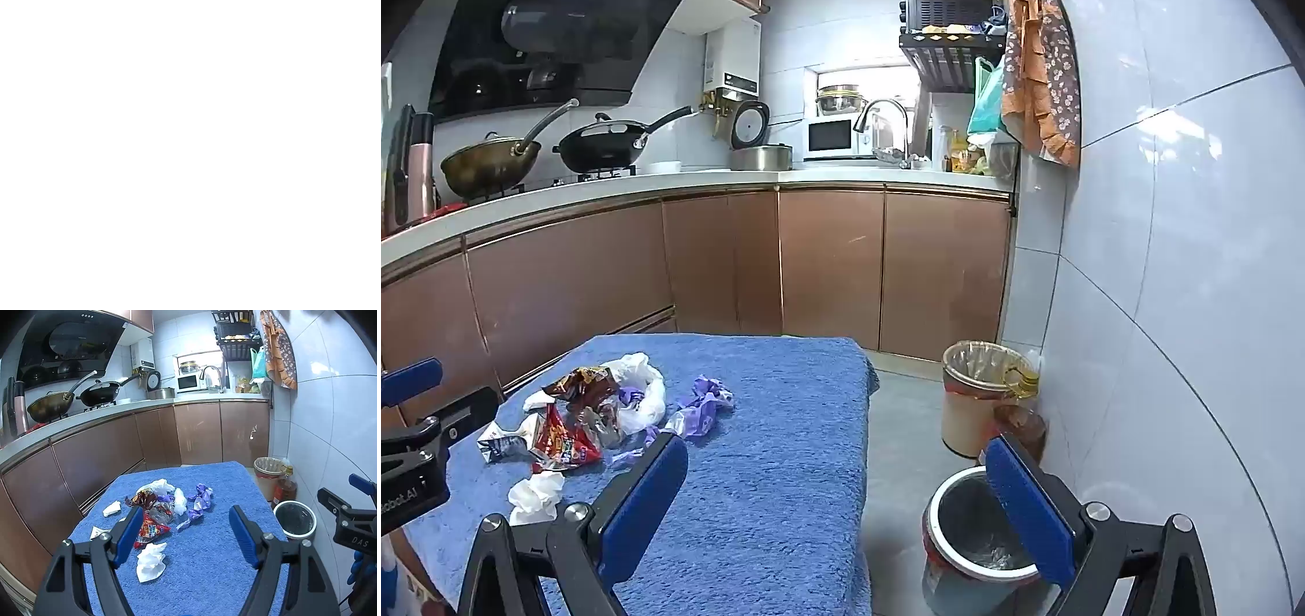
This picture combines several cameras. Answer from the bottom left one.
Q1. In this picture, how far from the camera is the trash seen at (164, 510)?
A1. 37.6 centimetres

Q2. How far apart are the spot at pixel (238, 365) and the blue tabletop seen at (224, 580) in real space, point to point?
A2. 192.6 centimetres

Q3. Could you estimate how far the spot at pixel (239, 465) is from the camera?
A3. 60.0 centimetres

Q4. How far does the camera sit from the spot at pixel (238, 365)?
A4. 133.8 centimetres

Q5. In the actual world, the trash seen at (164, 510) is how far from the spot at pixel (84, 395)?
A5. 95.9 centimetres

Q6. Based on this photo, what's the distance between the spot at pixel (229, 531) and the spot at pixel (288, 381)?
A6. 97.7 centimetres

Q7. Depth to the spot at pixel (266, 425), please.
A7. 111.4 centimetres

